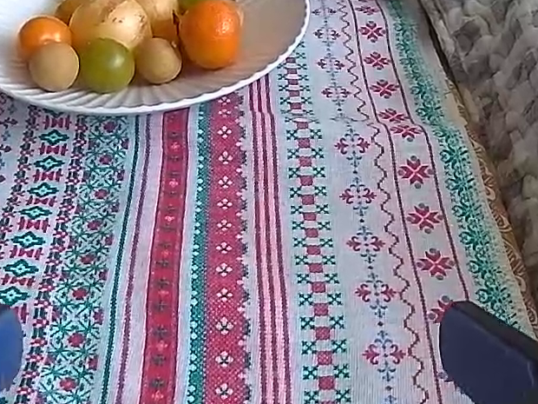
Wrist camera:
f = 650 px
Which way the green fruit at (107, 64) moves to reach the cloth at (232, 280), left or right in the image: right.
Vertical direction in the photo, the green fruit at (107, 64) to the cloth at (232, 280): down.
